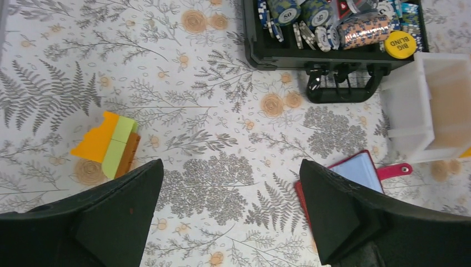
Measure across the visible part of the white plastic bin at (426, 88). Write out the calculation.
True size ≈ 18.3 cm
Opposite edges: (425, 53), (425, 161)
Apparent size = 161 - 53 = 108 px
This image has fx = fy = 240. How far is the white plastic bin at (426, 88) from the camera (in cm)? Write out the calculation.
Distance = focal length · true size / apparent size = 240 · 18.3 / 108 = 40.7 cm
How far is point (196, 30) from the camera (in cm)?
37.6
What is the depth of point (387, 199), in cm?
8.6
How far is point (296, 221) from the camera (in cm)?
38.0
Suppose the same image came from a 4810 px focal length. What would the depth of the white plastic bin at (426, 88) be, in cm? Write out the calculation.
Distance = focal length · true size / apparent size = 4810 · 18.3 / 108 = 815.0 cm
